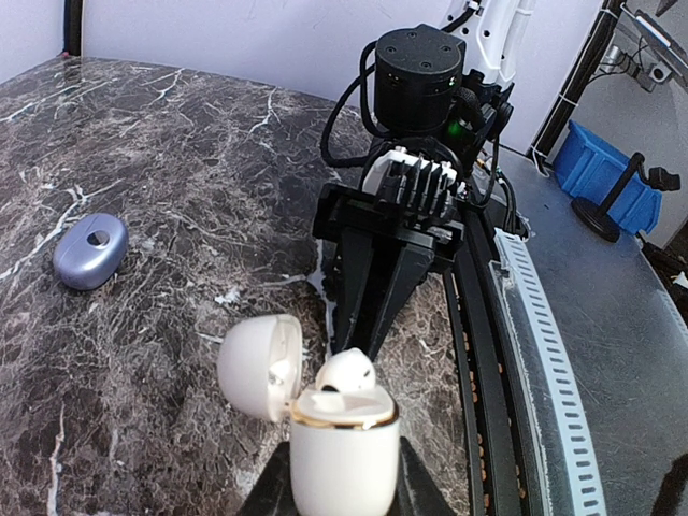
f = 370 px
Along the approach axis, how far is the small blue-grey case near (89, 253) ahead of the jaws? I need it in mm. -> 125 millimeters
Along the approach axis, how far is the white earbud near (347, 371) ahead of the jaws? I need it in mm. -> 9 millimeters
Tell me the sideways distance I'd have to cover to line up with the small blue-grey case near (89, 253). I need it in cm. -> Left by 16.3 centimeters
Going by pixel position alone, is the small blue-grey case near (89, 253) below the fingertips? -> No
